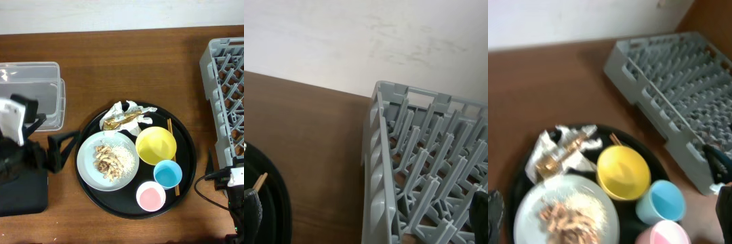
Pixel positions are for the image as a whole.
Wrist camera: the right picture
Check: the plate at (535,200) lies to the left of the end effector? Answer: Yes
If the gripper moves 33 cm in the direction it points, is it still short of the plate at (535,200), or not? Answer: No
